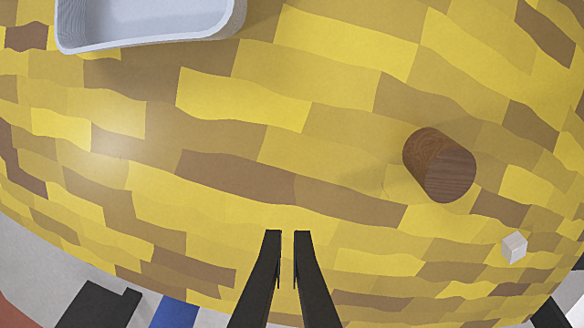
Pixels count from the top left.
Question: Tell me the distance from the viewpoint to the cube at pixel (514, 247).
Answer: 204mm

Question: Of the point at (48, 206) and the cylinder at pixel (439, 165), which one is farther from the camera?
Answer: the point at (48, 206)

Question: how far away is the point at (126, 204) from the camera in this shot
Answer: 217mm

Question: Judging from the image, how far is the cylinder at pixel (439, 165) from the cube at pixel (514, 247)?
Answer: 176mm

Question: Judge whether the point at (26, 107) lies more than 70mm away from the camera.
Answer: yes

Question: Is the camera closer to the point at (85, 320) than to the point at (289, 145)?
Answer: no

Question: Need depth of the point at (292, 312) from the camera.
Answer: 266mm

